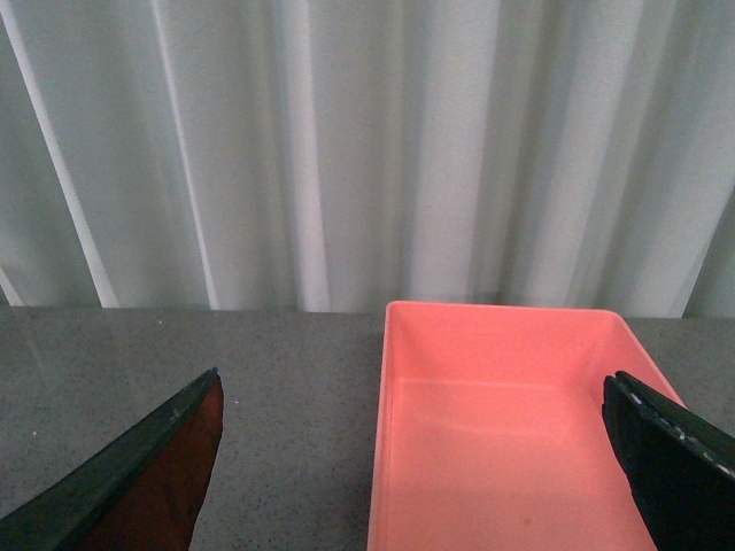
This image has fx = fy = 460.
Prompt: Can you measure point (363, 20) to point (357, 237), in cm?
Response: 26.2 centimetres

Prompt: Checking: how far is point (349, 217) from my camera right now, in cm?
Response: 61.3 centimetres

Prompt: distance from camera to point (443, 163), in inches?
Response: 21.8 inches

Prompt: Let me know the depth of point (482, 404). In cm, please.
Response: 50.0 centimetres

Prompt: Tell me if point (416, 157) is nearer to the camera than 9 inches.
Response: No

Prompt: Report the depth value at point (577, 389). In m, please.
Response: 0.519 metres

